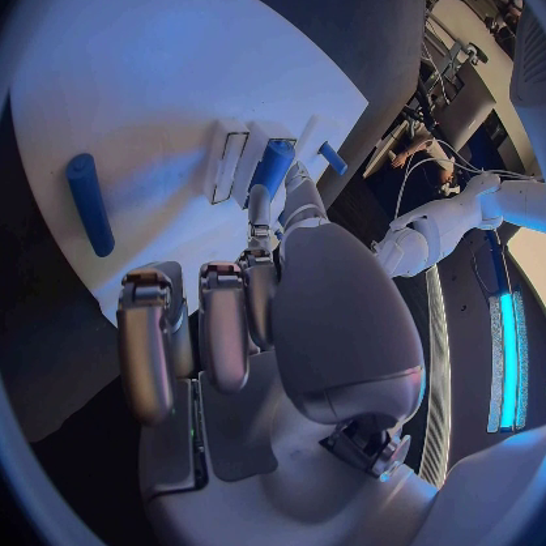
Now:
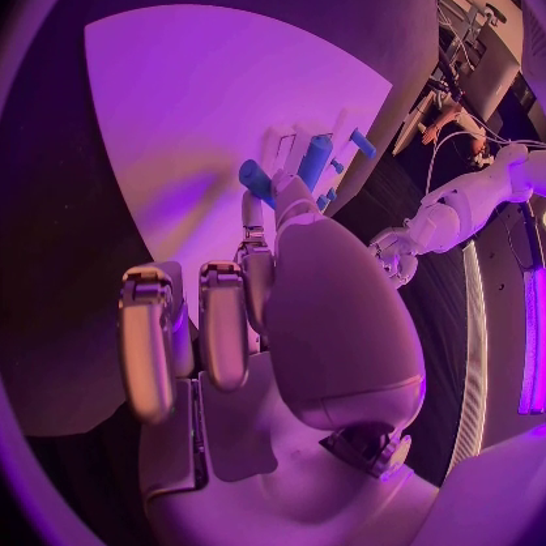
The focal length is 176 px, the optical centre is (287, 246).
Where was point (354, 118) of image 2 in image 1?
[324, 129]
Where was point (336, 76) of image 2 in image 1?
[306, 74]
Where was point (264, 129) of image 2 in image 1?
[210, 122]
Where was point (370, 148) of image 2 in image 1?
[341, 164]
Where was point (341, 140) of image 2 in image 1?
[309, 151]
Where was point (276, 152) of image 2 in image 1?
[222, 150]
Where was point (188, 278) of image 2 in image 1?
hidden
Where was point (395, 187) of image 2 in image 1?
[363, 209]
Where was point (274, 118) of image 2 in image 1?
[224, 109]
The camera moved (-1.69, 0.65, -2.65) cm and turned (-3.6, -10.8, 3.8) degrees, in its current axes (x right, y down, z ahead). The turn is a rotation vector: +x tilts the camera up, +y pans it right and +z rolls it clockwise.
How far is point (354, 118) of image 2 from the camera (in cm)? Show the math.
In image 1: (324, 129)
Lens distortion: too large to triangulate
Estimated depth: about 21.7 cm
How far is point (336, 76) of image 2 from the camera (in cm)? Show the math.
In image 1: (306, 74)
Lens distortion: too large to triangulate
Estimated depth: about 13.6 cm
